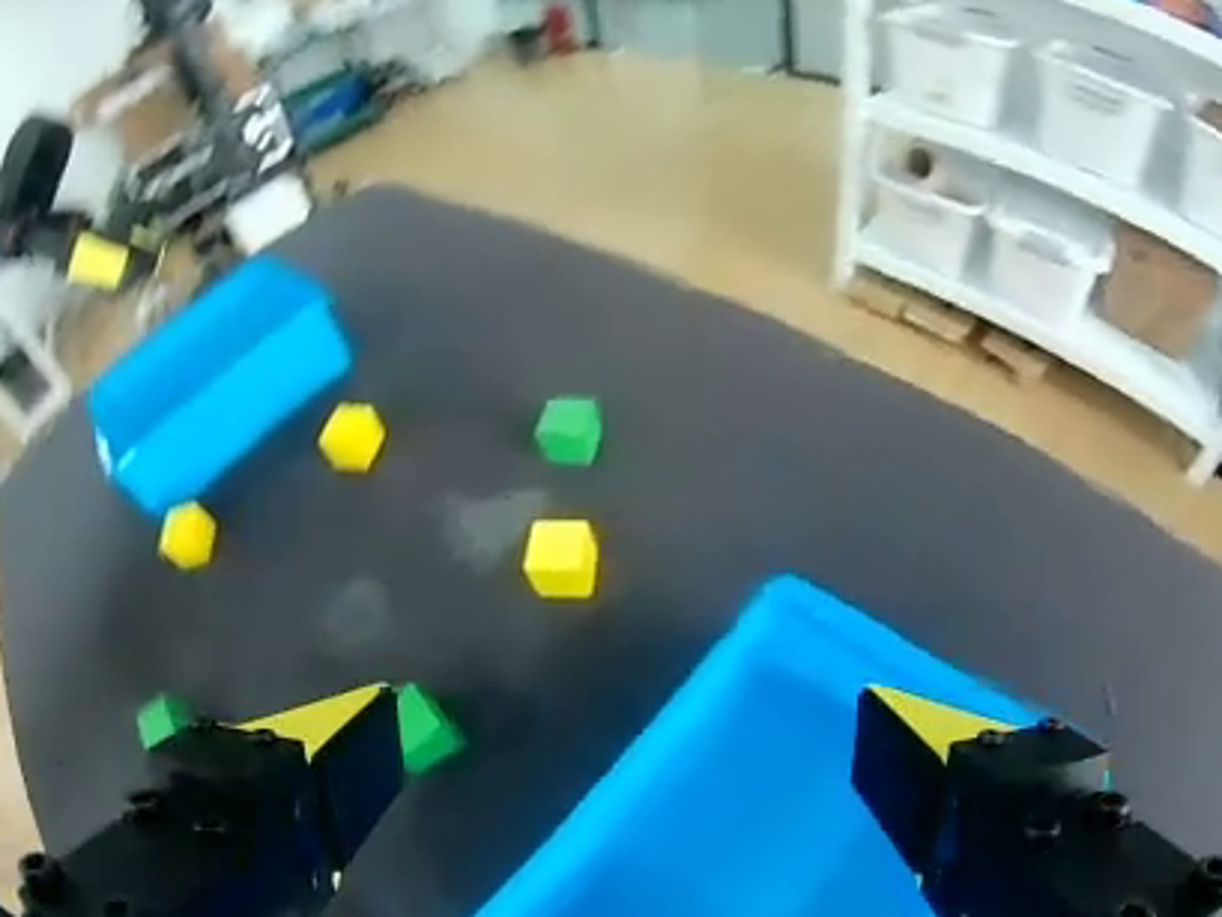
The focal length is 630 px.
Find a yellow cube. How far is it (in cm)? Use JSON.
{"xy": [560, 554], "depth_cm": 32.1}
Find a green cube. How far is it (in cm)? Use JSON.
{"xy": [428, 733], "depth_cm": 26.7}
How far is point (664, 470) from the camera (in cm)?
38.4
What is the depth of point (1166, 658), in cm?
26.0
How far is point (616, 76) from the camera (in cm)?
309.8
